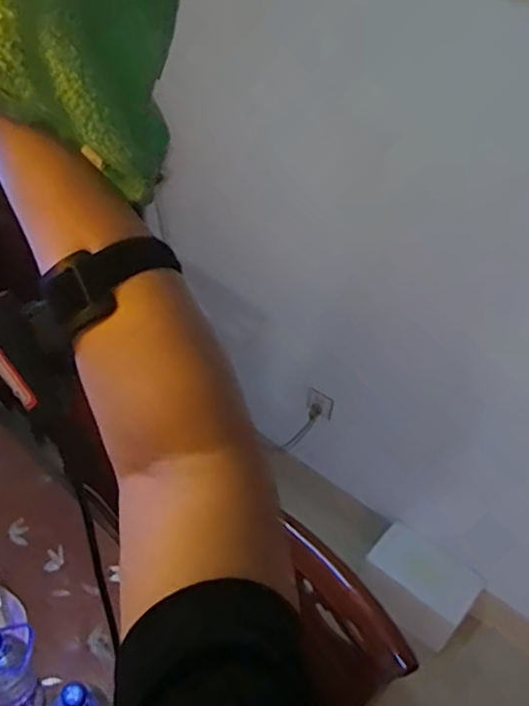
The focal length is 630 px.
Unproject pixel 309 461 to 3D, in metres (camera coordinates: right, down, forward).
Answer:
(0.136, 0.342, 2.033)

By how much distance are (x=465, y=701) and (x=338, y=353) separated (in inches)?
39.91

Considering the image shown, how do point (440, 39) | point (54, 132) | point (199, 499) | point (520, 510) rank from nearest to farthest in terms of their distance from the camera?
point (199, 499)
point (54, 132)
point (440, 39)
point (520, 510)

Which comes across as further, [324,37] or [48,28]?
[324,37]

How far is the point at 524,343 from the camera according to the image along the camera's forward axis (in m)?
1.783

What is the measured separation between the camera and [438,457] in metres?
1.913

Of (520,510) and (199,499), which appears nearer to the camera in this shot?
(199,499)

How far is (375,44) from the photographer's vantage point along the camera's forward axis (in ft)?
5.248

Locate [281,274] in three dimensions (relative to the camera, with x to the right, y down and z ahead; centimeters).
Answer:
(4.9, -24.5, 198.3)

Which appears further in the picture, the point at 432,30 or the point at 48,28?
the point at 432,30

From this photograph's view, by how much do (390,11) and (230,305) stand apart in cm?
93.3

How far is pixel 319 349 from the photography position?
199.8 cm

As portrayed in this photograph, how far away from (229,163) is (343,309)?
1.816 ft

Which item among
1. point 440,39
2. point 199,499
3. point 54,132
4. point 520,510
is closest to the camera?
point 199,499

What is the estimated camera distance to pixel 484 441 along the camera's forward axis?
1.882 m

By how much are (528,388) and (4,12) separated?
1.766 m

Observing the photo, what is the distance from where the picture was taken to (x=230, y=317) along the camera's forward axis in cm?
205.9

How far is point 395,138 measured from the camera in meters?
1.721

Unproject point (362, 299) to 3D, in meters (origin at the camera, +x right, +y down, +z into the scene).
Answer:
(0.283, -0.161, 1.923)

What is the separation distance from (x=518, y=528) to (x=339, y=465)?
1.698 ft

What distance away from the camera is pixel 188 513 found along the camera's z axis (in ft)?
0.829

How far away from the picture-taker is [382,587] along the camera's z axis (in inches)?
77.74

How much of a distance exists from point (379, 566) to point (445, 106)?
1311mm
